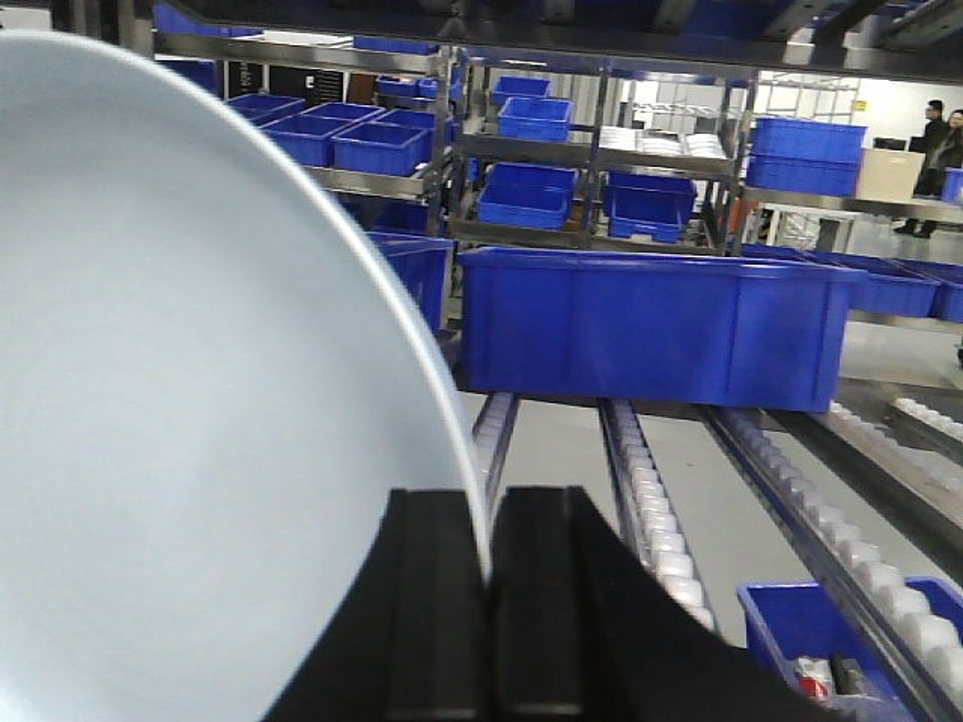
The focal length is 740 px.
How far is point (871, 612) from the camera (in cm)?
48.8
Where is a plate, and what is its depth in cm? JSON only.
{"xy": [226, 379], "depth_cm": 15.4}
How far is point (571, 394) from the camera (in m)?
0.934
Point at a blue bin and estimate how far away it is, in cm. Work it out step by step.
Location: (730, 331)
Endpoints: (466, 315), (841, 339)
Apparent span = √((841 - 466)² + (339 - 315)²) = 376 px
Physical span ≈ 44.4 cm
Distance from the camera = focal length × physical span / apparent span = 740 × 44.4 / 376 = 87.4 cm
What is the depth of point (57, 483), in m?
0.164
